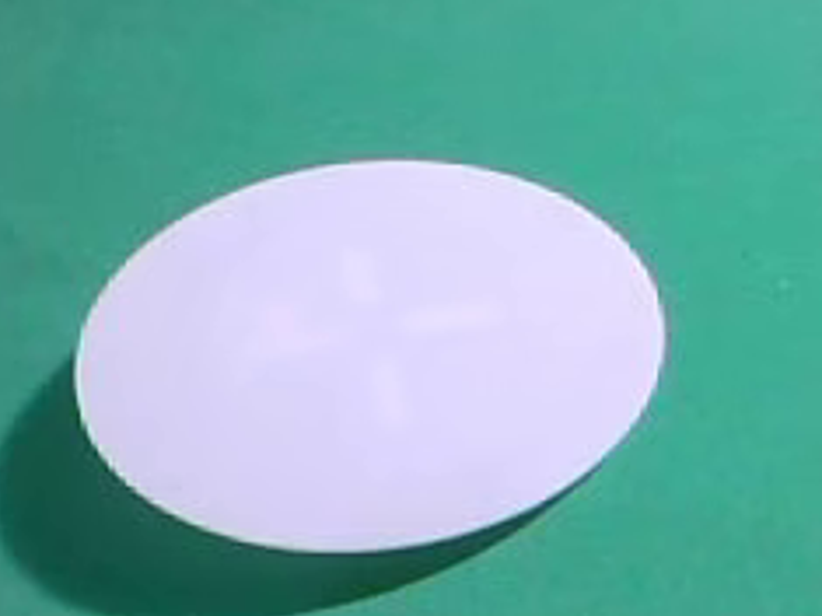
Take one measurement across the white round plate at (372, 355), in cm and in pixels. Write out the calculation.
Physical span ≈ 11.9 cm
Edge pixels: (75, 357), (666, 357)
Span in pixels = 666 - 75 = 591 px
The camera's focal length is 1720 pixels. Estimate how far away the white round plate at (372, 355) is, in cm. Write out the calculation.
Distance from the camera = focal length * physical span / span in pixels = 1720 * 11.9 / 591 = 34.6 cm
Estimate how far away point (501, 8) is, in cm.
45.6
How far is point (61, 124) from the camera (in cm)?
44.4
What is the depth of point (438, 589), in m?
0.302
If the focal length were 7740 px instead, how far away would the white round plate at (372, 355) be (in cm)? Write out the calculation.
Distance from the camera = focal length * physical span / span in pixels = 7740 * 11.9 / 591 = 155.8 cm
